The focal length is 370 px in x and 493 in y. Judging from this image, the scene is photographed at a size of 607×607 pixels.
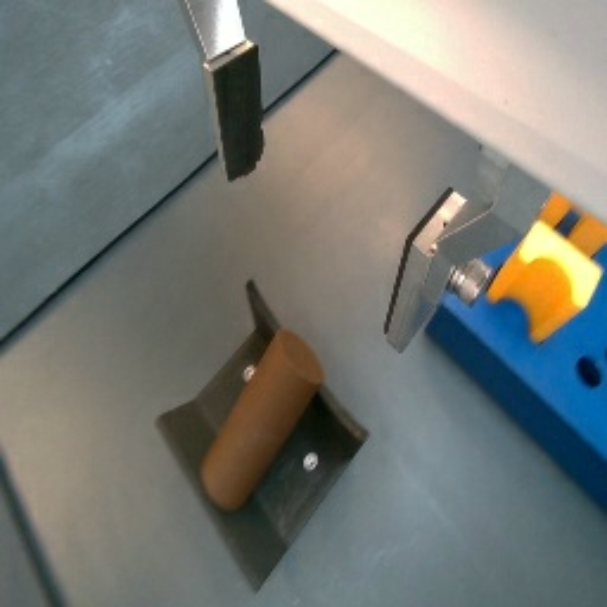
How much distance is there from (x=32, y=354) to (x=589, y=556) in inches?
19.19

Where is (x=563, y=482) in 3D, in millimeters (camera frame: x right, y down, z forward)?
(218, 110, 300)

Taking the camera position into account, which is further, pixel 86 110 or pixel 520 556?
pixel 86 110

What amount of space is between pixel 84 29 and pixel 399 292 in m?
0.364

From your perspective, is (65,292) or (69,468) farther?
(65,292)

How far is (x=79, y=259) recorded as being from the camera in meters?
0.358

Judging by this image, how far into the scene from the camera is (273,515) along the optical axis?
0.289 m

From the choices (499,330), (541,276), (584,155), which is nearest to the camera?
(584,155)

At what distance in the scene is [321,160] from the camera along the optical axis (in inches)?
15.97

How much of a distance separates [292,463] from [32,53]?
0.348m

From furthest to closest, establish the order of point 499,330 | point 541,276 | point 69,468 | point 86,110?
point 86,110 → point 69,468 → point 499,330 → point 541,276

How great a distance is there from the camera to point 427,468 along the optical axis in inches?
12.01

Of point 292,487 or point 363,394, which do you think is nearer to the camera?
point 292,487

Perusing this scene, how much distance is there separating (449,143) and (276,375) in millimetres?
303

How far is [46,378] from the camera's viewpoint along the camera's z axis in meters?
0.333

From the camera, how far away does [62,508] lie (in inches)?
11.78

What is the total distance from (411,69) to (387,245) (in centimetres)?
30.2

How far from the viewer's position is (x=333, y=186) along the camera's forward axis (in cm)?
39.5

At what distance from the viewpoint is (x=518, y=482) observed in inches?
11.83

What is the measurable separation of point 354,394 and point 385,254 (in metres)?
0.112

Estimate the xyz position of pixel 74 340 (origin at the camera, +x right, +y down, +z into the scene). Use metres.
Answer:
(-0.208, 0.026, 0.345)

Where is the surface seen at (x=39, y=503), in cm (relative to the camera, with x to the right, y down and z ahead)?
(-21.1, 12.3, 30.1)

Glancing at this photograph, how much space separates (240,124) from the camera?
0.151 metres
